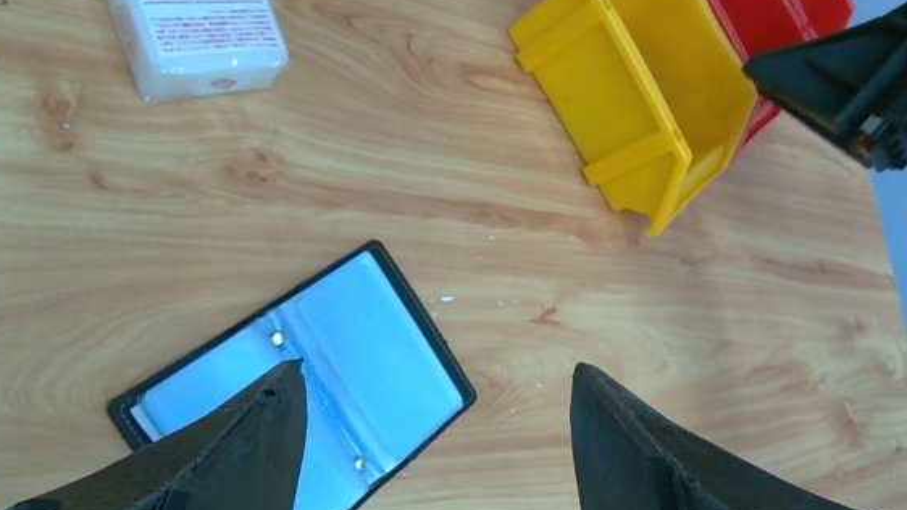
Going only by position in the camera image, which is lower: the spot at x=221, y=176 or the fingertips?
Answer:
the fingertips
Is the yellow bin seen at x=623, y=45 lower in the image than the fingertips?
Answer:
no
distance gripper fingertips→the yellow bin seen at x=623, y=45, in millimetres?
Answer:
~328 millimetres
